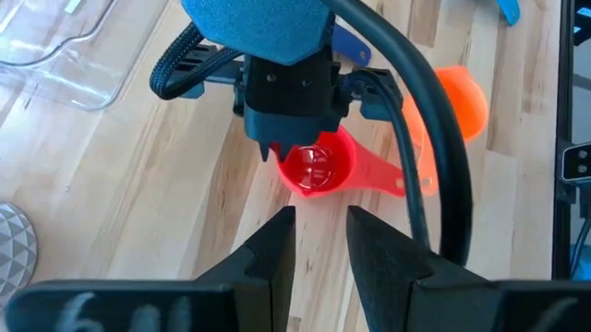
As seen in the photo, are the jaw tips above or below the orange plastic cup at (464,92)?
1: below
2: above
1
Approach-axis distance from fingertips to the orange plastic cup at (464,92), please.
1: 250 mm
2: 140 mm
1
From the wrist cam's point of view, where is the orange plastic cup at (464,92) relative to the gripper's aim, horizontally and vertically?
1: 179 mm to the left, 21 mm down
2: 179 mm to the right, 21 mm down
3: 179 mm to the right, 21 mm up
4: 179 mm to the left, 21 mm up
3
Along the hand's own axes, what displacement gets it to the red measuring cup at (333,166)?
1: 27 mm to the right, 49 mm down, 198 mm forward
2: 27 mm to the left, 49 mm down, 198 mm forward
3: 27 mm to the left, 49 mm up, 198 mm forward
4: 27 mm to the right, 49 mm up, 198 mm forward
1
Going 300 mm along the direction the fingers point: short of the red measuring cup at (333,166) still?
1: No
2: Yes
1
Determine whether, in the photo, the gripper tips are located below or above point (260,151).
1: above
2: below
2
